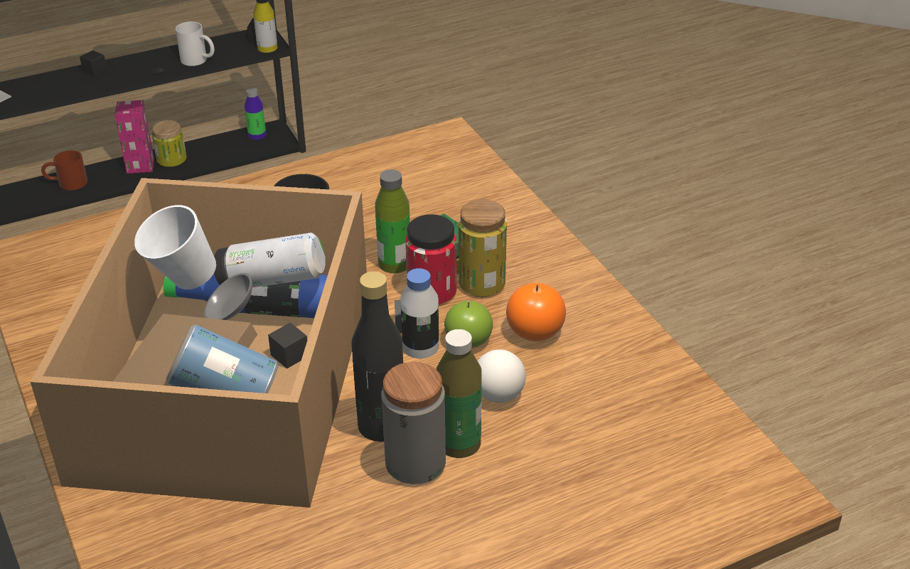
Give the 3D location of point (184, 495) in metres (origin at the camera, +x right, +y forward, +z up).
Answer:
(-0.317, 1.487, -0.247)

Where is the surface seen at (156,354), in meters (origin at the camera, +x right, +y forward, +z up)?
(-0.356, 1.514, -0.084)

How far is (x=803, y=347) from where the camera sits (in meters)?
2.785

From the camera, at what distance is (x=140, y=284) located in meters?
1.699

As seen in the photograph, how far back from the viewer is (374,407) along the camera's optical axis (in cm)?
152.1

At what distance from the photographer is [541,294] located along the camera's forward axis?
1.661 metres

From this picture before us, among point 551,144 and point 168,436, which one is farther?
point 551,144

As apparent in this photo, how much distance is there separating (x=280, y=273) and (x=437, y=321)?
213 millimetres

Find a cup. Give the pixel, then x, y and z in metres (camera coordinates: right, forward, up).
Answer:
(170, 237), at (-0.371, 1.650, 0.062)

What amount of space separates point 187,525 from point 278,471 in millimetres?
125

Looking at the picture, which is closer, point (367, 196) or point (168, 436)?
point (168, 436)

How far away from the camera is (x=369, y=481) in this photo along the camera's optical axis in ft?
4.943

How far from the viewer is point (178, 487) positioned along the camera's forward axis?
148.0 cm

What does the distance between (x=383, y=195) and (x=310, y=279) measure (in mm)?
156

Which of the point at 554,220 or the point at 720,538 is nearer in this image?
the point at 720,538

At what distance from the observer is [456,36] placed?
12.813 ft

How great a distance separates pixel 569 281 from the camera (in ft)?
5.899

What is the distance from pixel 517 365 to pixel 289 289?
0.336m
